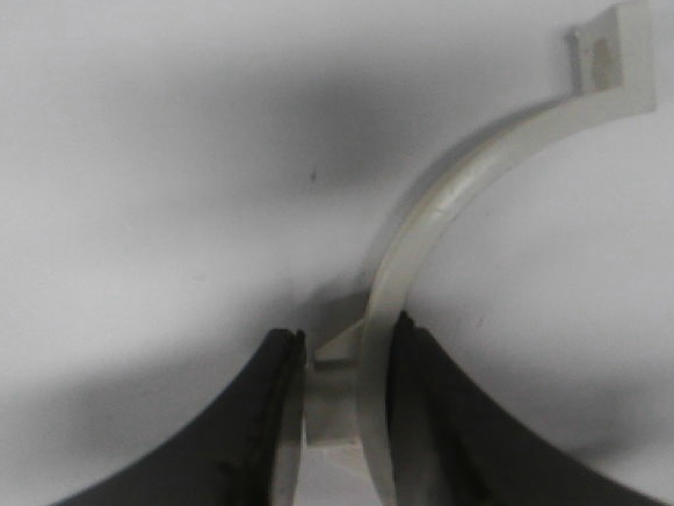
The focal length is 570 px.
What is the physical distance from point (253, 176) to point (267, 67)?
0.078ft

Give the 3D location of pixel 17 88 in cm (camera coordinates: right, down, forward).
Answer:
(-6.6, -3.4, 11.9)

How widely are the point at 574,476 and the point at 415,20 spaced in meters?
0.095

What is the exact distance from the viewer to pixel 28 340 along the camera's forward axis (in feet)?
0.413

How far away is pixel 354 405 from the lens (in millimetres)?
125

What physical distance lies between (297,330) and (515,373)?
2.11 inches

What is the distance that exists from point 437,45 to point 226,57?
0.151 feet

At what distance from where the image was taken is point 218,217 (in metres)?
0.126

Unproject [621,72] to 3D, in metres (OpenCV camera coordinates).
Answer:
(0.058, -0.037, 0.116)

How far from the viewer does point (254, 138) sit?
124mm

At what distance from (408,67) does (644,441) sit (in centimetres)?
10.9

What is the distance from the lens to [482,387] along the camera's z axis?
137mm

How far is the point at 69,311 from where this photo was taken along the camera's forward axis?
12.6 cm

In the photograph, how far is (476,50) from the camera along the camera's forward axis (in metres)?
0.125

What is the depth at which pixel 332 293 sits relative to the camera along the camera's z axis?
0.428 ft

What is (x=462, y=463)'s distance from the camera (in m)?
0.073

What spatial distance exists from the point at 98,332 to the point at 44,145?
4.1 centimetres

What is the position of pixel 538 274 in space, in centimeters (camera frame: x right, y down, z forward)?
(4.8, 0.5, 13.5)

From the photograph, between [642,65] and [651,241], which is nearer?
[642,65]
